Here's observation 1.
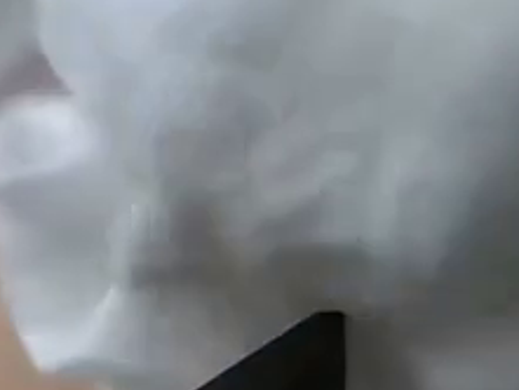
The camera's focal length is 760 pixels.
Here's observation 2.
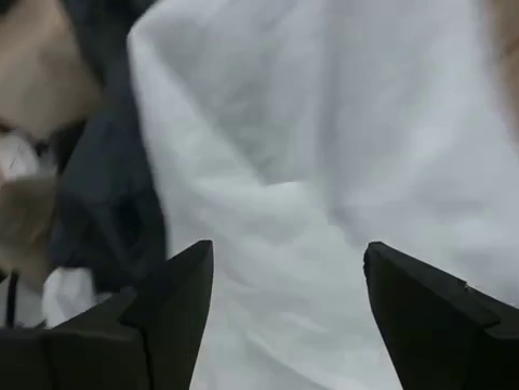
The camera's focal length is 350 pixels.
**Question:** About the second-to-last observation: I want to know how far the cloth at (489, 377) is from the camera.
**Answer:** 99 mm

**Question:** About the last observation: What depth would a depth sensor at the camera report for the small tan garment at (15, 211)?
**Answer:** 301 mm

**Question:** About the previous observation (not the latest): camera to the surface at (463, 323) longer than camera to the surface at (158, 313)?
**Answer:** no

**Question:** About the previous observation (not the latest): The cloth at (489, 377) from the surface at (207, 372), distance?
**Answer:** 44 mm

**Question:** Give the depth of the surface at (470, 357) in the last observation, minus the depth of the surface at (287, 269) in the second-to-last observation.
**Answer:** -46 mm

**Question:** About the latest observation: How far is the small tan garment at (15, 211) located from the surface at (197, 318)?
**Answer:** 290 mm

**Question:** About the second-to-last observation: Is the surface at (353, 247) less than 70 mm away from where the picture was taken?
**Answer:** no

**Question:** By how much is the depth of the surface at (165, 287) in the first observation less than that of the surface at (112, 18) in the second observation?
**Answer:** 141 mm

